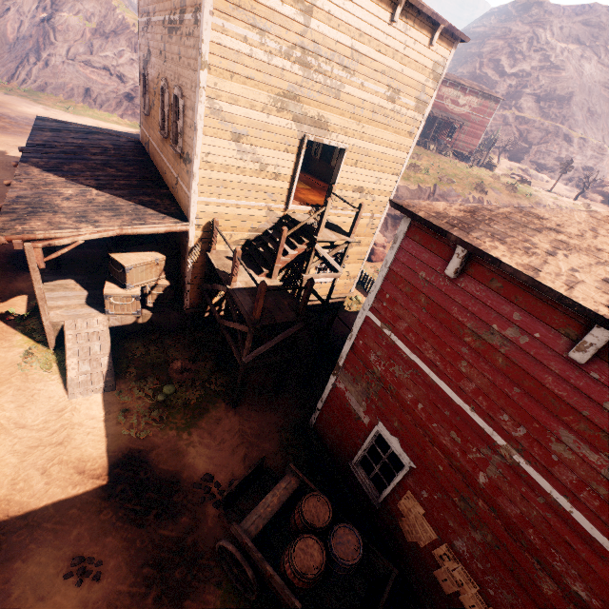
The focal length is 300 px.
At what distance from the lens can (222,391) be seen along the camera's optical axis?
9656 mm

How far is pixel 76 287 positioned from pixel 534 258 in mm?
12434

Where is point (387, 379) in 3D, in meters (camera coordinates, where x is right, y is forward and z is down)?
(1.60, 5.84, 1.43)

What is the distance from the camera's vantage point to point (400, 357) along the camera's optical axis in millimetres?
5559

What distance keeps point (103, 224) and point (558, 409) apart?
33.7ft

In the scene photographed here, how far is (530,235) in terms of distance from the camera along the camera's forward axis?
4125 millimetres

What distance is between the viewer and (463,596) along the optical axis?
489cm

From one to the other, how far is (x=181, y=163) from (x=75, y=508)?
30.2ft

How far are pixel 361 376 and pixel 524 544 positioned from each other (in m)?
3.41

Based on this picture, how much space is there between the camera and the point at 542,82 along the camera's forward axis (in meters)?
54.5

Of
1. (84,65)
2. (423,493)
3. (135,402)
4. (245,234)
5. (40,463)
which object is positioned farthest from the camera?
(84,65)

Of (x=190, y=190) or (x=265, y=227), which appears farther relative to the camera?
(x=265, y=227)

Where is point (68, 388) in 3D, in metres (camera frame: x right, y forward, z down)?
(-6.41, 8.28, 2.29)

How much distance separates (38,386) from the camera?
8.23 meters

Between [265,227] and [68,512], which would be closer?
[68,512]

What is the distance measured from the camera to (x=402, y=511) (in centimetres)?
582

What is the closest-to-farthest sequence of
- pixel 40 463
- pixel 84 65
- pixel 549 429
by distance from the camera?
pixel 549 429 → pixel 40 463 → pixel 84 65

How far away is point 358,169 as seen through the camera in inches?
436

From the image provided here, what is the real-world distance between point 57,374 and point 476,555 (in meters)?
10.6

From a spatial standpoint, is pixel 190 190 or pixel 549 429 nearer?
pixel 549 429

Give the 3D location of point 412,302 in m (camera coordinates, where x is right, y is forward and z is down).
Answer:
(1.85, 5.23, -0.04)

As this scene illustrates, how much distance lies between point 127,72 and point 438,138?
40.6 m

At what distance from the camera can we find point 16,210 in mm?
8055
